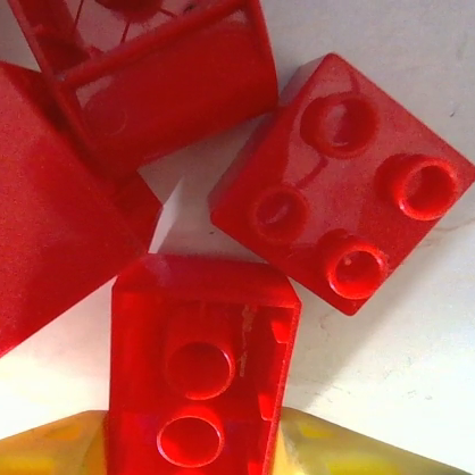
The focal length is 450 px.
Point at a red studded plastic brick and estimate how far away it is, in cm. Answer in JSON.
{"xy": [333, 192], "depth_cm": 6.8}
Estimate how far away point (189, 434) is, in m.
0.08
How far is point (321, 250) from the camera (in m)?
0.07
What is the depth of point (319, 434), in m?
0.08
